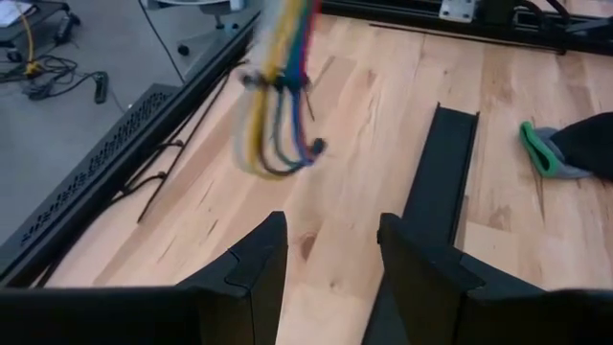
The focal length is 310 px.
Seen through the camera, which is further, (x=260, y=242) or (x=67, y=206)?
(x=67, y=206)

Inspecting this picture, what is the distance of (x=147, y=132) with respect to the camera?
0.371 m

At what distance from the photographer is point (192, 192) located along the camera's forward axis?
33.6 cm

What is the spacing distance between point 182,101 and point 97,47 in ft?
7.613

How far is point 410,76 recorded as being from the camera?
44.2 cm

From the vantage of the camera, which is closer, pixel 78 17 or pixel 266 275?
pixel 266 275

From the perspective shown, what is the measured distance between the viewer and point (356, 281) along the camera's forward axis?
27.1cm

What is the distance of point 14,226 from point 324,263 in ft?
5.365

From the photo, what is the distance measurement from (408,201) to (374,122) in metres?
0.121

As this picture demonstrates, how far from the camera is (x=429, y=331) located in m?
0.073

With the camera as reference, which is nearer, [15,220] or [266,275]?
[266,275]

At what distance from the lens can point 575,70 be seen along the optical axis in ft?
1.422

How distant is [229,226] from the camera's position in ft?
1.016

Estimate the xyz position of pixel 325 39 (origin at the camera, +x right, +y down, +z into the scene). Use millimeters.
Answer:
(27, -224, 510)

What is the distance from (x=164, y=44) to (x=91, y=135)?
824mm

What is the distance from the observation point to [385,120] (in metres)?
0.391

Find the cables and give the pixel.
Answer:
(278,105)

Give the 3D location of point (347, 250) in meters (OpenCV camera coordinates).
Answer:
(0.036, 0.070, 0.289)
